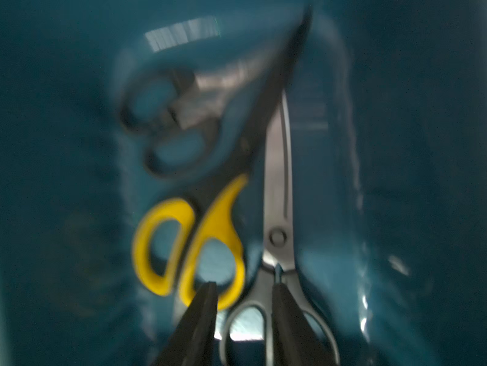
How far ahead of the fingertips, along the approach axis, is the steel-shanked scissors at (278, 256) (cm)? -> 3.0 cm
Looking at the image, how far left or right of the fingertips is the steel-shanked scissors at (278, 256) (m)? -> right: 0.021 m
